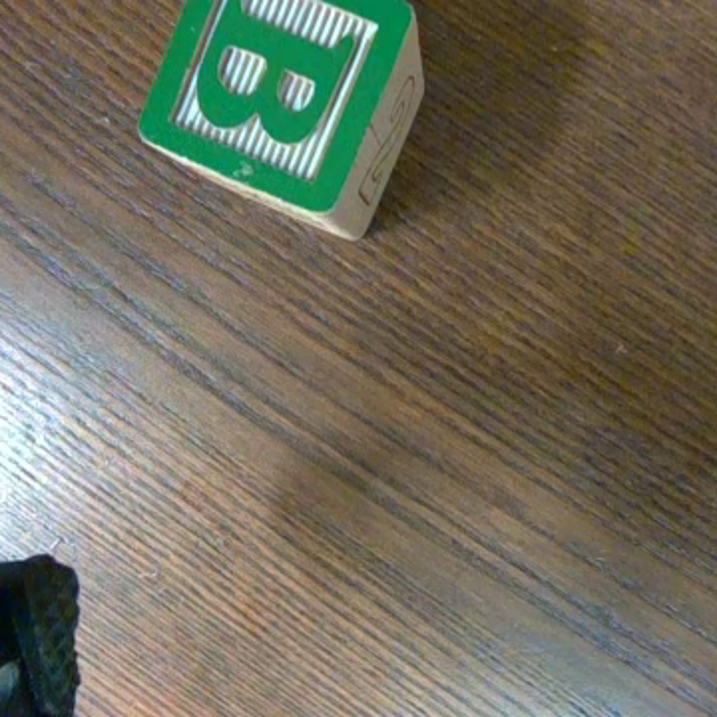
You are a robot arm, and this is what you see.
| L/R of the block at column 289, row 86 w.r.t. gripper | Left |
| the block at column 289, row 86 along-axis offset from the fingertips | 29 millimetres |
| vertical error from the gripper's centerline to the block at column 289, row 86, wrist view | Up by 67 millimetres |
